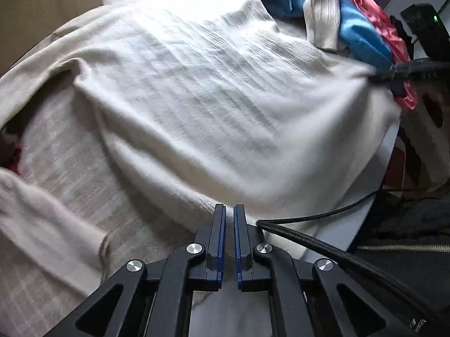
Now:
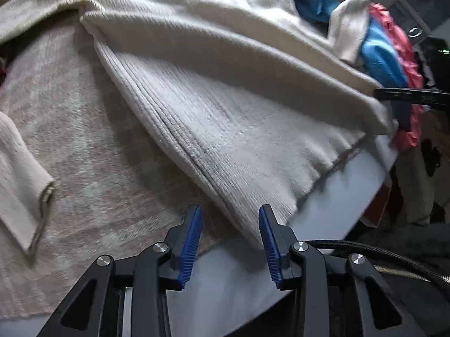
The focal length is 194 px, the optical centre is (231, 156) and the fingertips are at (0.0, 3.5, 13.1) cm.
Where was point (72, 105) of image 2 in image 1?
[101, 165]
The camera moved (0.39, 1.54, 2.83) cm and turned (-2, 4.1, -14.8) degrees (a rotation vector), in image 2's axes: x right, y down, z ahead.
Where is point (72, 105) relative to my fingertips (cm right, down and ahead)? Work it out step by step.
In image 1: (101, 165)
Lens distortion: too large to triangulate
Depth ≈ 13.4 cm
Right of the camera ≈ -15.2 cm
Down from the camera ≈ -4.9 cm
From the fingertips = (right, down, depth) - fingertips = (-15.2, -4.9, 13.4) - (0.0, 3.5, 13.1) = (-15.2, -8.4, 0.3) cm
Between the fingers? no
